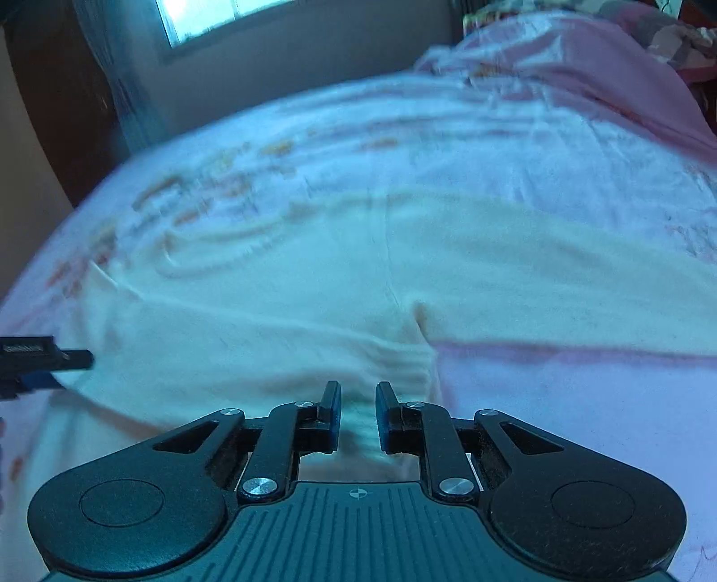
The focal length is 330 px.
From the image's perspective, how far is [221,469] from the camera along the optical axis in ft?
0.214

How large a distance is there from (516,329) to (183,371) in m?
0.215

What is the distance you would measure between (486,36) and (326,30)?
1.125m

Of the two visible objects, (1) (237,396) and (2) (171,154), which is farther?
(2) (171,154)

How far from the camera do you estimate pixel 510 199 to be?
0.870 ft

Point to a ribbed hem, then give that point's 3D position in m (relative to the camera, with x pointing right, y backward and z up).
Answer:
[403, 371], at (0.024, -0.176, -0.034)

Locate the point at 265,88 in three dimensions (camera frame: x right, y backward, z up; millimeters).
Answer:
(-495, -1448, 1173)

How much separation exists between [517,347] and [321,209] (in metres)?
0.223

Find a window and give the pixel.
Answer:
[215,17]

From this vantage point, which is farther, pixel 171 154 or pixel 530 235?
pixel 171 154

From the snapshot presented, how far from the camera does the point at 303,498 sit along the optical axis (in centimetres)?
5.4

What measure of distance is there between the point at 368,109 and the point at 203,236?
425 mm

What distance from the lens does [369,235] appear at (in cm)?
26.7

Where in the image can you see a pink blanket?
(604,75)

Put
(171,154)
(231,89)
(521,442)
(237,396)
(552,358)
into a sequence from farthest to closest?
1. (231,89)
2. (171,154)
3. (237,396)
4. (552,358)
5. (521,442)

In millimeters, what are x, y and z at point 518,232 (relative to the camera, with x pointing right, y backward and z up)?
(124, -235, 60)

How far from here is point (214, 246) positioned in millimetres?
314

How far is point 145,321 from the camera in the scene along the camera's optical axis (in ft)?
0.832

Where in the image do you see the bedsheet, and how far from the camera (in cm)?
[559, 403], 14.3 cm

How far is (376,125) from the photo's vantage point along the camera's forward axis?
0.477m

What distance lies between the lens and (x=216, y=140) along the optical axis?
0.736m
